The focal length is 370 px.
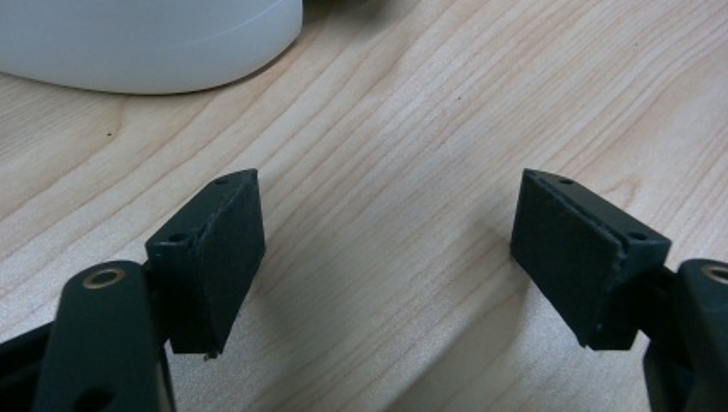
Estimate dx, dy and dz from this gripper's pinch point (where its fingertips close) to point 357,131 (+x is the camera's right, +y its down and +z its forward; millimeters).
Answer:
(-7, -20, 13)

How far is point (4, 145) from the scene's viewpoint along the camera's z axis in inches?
4.62

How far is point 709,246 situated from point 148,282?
5.60 inches

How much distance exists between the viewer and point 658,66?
0.445 feet

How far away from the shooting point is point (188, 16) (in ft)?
0.330

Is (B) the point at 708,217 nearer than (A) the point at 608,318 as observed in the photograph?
No

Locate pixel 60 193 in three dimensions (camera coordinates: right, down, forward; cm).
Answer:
(-9.1, -0.4, 11.0)

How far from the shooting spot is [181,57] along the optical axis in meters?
0.110

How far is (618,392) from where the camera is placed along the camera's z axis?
3.52 inches

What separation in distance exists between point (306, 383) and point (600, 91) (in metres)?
0.134

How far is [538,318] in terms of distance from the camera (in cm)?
9.7

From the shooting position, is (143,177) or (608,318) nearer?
(608,318)

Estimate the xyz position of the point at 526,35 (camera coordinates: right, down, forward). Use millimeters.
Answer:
(62, -65, 141)

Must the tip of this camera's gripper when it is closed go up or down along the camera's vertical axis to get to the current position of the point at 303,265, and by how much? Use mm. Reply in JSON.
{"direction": "down", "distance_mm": 21}

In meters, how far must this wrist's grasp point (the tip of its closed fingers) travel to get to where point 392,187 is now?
0.006

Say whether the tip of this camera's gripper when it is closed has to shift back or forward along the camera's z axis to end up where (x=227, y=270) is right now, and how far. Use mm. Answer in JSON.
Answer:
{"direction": "back", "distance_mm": 32}

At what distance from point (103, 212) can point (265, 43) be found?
7.1cm

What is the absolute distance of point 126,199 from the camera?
0.110m

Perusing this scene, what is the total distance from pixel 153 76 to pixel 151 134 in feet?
0.060

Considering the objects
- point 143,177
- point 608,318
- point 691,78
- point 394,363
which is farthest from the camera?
point 691,78

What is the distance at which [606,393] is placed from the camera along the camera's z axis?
3.51 inches

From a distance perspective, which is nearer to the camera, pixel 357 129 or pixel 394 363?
pixel 394 363

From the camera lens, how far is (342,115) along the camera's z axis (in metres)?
0.124

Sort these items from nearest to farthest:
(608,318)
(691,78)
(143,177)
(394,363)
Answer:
(608,318) < (394,363) < (143,177) < (691,78)

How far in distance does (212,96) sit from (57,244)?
0.207 ft

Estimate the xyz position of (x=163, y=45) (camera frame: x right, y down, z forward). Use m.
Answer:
(-0.057, -0.046, 0.106)

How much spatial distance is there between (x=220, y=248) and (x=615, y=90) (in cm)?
13.9
